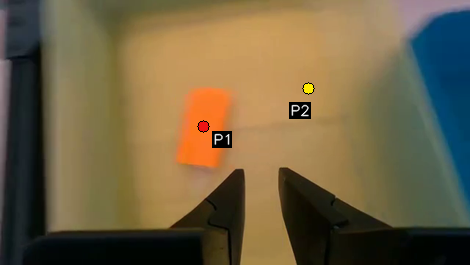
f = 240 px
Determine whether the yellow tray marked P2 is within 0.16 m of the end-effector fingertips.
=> yes
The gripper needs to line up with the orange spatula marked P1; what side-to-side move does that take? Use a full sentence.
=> The arm's lateral step to align the jaws with the orange spatula marked P1 is 0.035 m to the left.
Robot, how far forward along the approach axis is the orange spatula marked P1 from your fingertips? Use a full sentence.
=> Along the tool axis, the orange spatula marked P1 sits beyond the tool tip by 0.069 m.
